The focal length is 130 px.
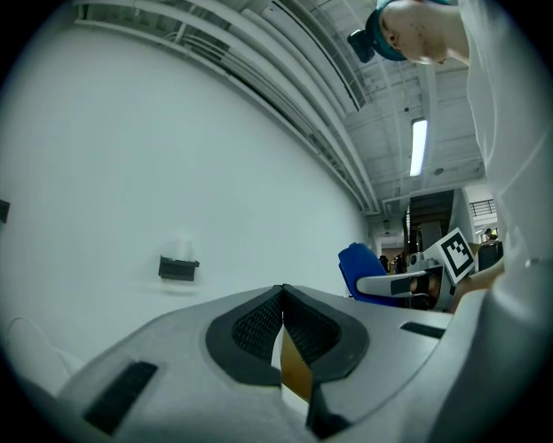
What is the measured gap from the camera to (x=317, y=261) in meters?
1.359

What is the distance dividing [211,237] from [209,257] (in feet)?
0.356

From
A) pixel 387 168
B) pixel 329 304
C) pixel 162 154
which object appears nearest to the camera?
pixel 329 304

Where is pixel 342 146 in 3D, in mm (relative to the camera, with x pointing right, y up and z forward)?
(858, 976, 1521)

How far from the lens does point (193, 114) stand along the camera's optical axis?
0.632m

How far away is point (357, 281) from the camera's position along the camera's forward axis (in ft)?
0.560

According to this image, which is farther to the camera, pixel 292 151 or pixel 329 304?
pixel 292 151

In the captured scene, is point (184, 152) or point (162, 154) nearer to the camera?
point (162, 154)

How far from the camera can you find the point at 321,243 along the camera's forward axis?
1.468 m

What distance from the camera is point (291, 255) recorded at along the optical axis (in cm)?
108.8

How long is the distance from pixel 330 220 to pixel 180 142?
1.743 m

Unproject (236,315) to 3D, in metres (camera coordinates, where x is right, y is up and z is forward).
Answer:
(-0.022, -0.053, 0.065)

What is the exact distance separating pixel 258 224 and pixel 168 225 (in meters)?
0.536

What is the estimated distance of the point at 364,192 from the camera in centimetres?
232.9

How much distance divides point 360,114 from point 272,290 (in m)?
2.092

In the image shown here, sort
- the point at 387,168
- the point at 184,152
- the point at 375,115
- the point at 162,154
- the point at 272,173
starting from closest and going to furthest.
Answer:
the point at 162,154
the point at 184,152
the point at 272,173
the point at 375,115
the point at 387,168

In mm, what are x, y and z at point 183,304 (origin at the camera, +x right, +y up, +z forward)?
(-448, -399, 514)

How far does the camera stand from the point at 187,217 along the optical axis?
0.601 meters

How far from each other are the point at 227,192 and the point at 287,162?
0.722m

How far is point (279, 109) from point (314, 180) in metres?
0.895

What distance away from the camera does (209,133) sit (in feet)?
2.338

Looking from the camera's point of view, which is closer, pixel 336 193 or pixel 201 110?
pixel 201 110

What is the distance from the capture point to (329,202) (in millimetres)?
1777
